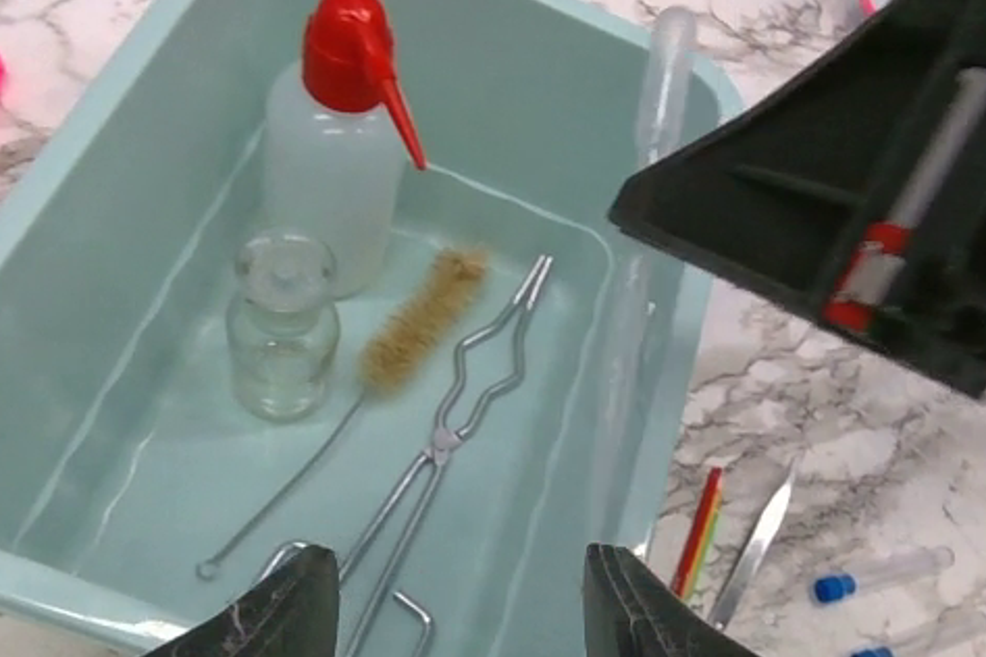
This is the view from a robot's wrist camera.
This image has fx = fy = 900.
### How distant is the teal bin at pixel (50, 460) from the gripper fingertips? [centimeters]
23.7 centimeters

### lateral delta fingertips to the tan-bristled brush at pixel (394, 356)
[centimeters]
left 4.4 centimeters

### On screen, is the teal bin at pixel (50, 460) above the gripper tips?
yep

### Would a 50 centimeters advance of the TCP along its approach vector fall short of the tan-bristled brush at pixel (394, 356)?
nope

